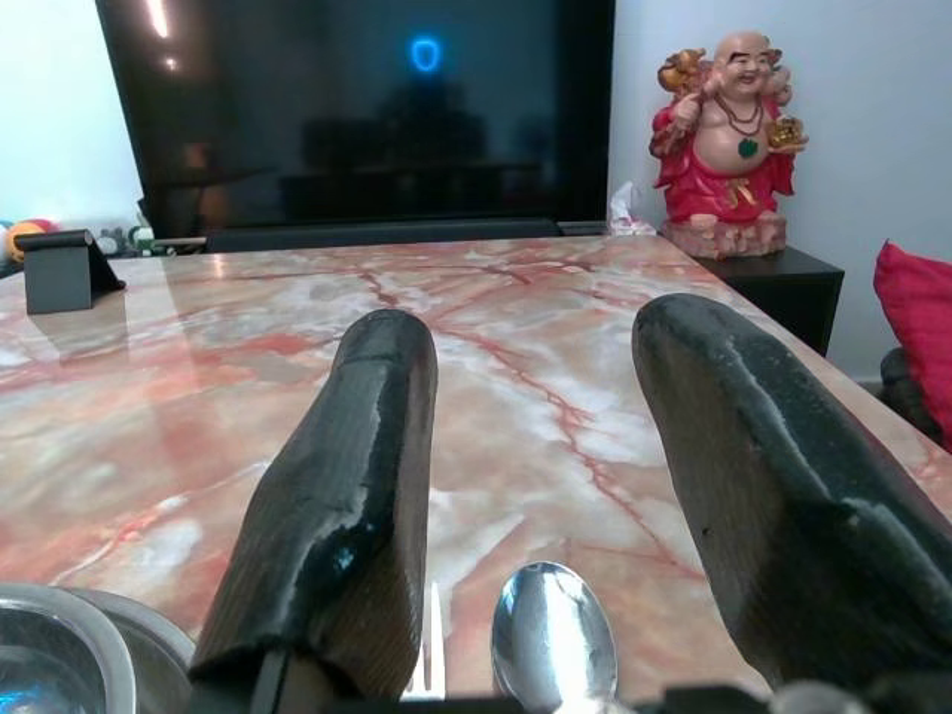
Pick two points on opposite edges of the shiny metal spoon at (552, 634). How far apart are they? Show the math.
Physical size ~ 4.1 cm
Endpoints: (492, 650), (607, 621)
Size in the image = sqrt((607 - 492)**2 + (650 - 621)**2) = 119 px
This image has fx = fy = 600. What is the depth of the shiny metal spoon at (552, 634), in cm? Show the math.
Distance = focal length * physical size / size in the image = 600 * 4.1 / 119 = 20.7 cm
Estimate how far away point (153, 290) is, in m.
0.69
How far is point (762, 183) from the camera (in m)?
1.34
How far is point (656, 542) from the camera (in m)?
0.26
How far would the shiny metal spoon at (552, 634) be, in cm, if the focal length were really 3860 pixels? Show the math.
Distance = focal length * physical size / size in the image = 3860 * 4.1 / 119 = 133.0 cm
